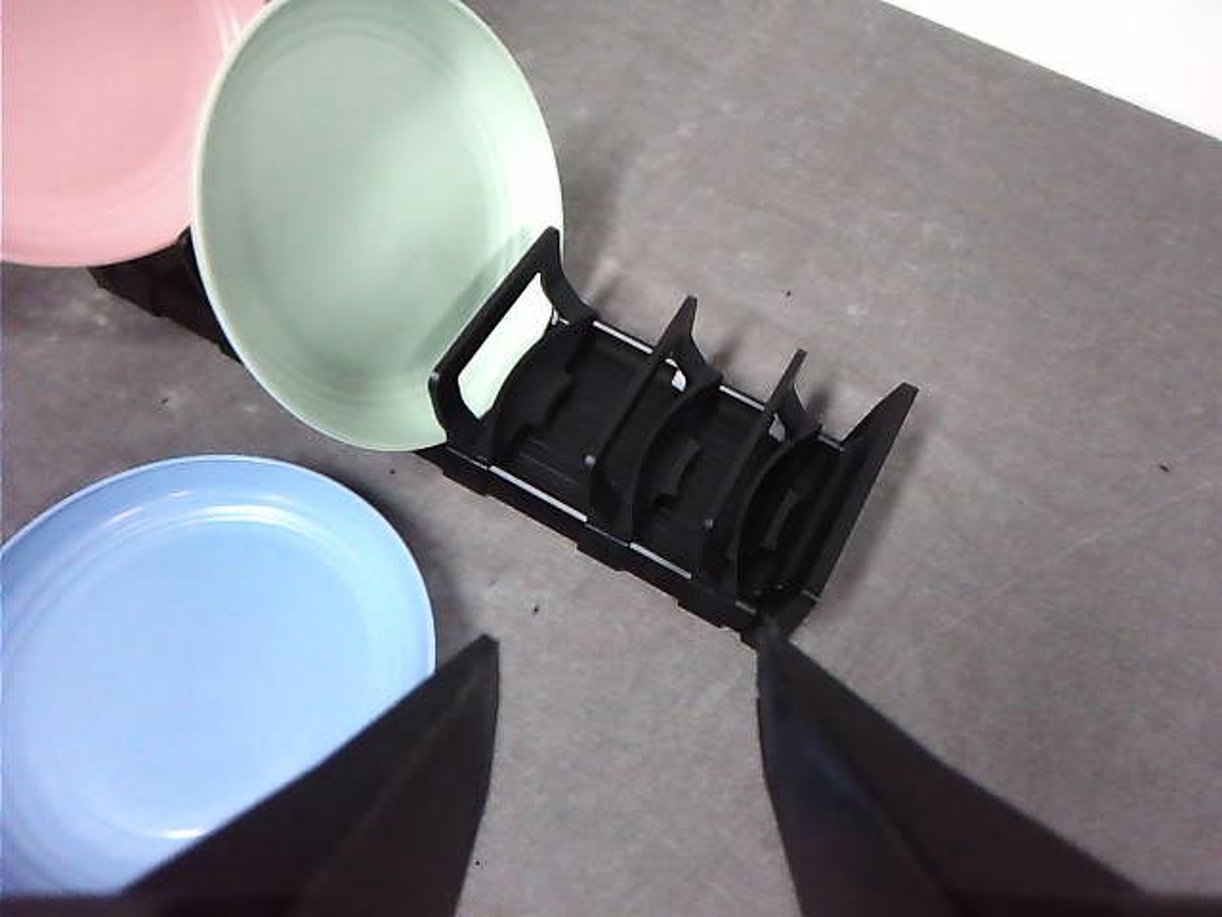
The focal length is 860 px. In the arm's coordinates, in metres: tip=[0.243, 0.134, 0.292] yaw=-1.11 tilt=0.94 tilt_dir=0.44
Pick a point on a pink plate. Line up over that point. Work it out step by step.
Pink plate: pixel (107, 77)
Where the gripper would land: (599, 886)
Offset right in the picture ≈ -0.240 m
Offset up in the picture ≈ 0.319 m
Picture right, in the arm's axes = (cos(yaw), sin(yaw)) = (cos(-1.11), sin(-1.11)) = (0.445, -0.896)
Picture up, in the arm's axes = (-sin(yaw), cos(yaw)) = (0.896, 0.445)
Move = offset right × picture right + offset up × picture up = -0.240 × (0.445, -0.896) + 0.319 × (0.896, 0.445) = (0.179, 0.357) m
Target = tip + move = (0.243, 0.134) + (0.179, 0.357) = (0.422, 0.491) m
Distance to move = √(0.179² + 0.357²) = 0.399 m
Lined up to begin with (within 0.02 m)? 0.399 ≥ 0.02, so no
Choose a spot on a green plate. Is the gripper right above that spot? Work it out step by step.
Green plate: pixel (375, 163)
Where the gripper would land: (599, 886)
Offset right in the picture ≈ -0.111 m
Offset up in the picture ≈ 0.277 m
Picture right, in the arm's axes = (cos(yaw), sin(yaw)) = (cos(-1.11), sin(-1.11)) = (0.445, -0.896)
Picture up, in the arm's axes = (-sin(yaw), cos(yaw)) = (0.896, 0.445)
Move = offset right × picture right + offset up × picture up = -0.111 × (0.445, -0.896) + 0.277 × (0.896, 0.445) = (0.199, 0.223) m
Target = tip + move = (0.243, 0.134) + (0.199, 0.223) = (0.442, 0.357) m
Distance to move = √(0.199² + 0.223²) = 0.299 m
Lined up (within 0.02 m)? 0.299 ≥ 0.02, so no
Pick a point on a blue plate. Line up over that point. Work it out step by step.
Blue plate: pixel (218, 612)
Where the gripper would land: (599, 886)
Offset right in the picture ≈ -0.174 m
Offset up in the picture ≈ 0.105 m
Picture right, in the arm's axes = (cos(yaw), sin(yaw)) = (cos(-1.11), sin(-1.11)) = (0.445, -0.896)
Picture up, in the arm's axes = (-sin(yaw), cos(yaw)) = (0.896, 0.445)
Move = offset right × picture right + offset up × picture up = -0.174 × (0.445, -0.896) + 0.105 × (0.896, 0.445) = (0.017, 0.203) m
Target = tip + move = (0.243, 0.134) + (0.017, 0.203) = (0.260, 0.337) m
Distance to move = √(0.017² + 0.203²) = 0.204 m
Lined up to begin with (within 0.02 m)? 0.204 ≥ 0.02, so no
